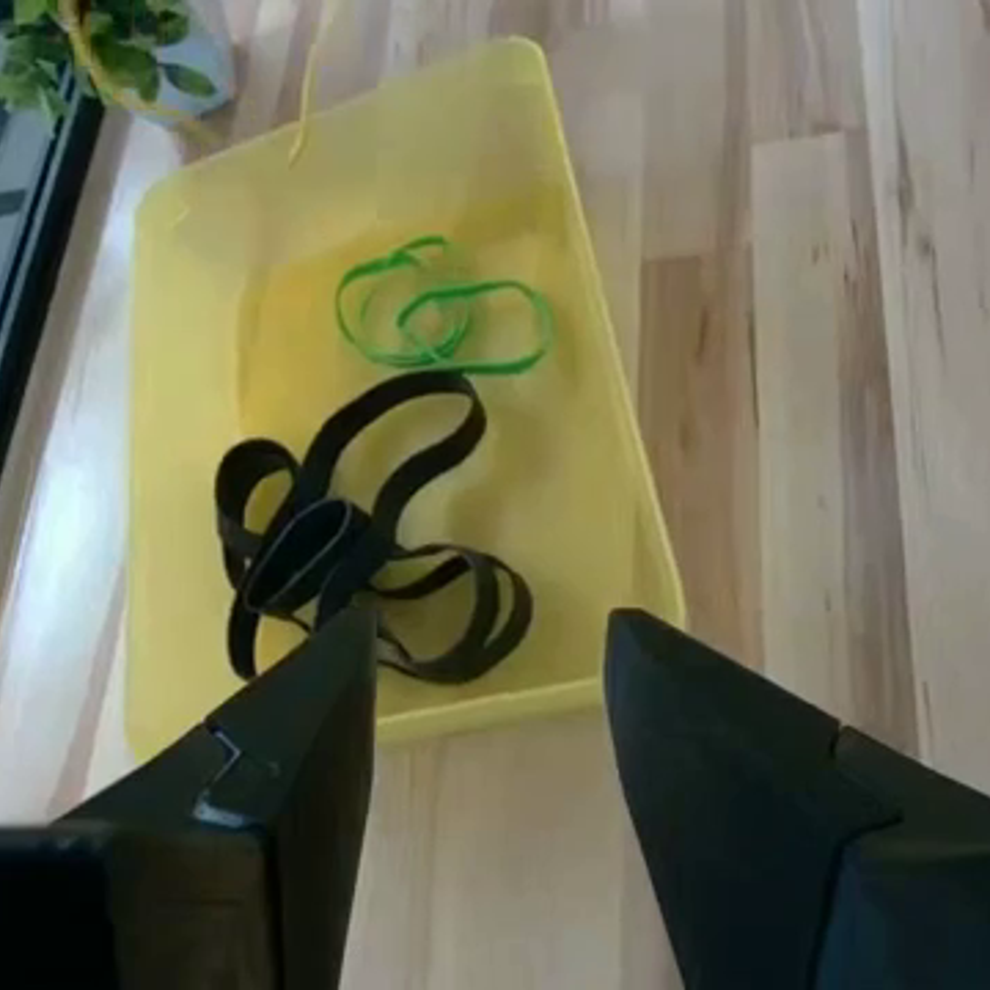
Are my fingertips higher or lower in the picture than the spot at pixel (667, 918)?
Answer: Higher
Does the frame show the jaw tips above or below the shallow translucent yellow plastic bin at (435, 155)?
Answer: Below
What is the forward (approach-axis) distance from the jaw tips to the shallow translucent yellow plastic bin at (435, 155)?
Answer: About 12.7 inches
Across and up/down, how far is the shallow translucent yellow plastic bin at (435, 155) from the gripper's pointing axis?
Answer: 0.3 inches to the left, then 2.6 inches up
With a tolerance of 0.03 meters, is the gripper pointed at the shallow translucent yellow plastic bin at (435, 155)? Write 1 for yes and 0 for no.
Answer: 0
